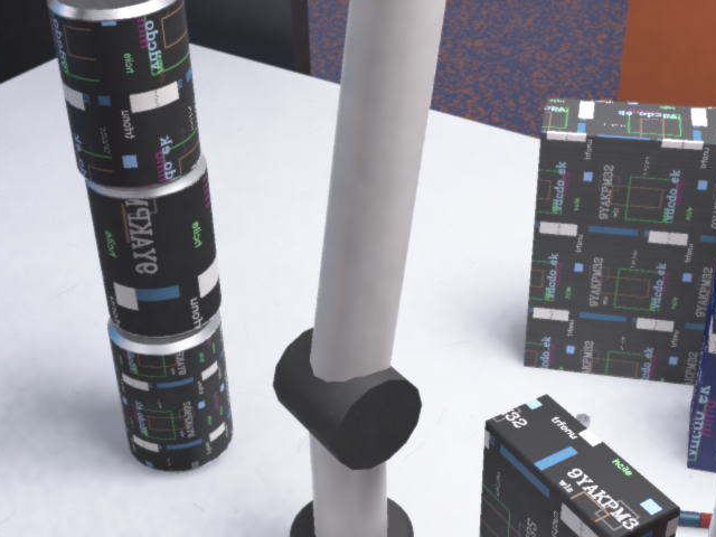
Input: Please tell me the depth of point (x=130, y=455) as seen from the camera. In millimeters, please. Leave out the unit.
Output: 790
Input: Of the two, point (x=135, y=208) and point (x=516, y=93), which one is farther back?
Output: point (x=516, y=93)
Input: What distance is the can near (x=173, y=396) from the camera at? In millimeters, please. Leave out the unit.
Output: 733
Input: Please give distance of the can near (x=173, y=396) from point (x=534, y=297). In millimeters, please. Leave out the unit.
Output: 270
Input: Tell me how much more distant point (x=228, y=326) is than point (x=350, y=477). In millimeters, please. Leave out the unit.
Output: 284
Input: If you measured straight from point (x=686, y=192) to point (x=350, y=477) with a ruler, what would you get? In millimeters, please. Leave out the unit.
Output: 302
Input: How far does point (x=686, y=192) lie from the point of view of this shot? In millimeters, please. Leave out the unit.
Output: 755
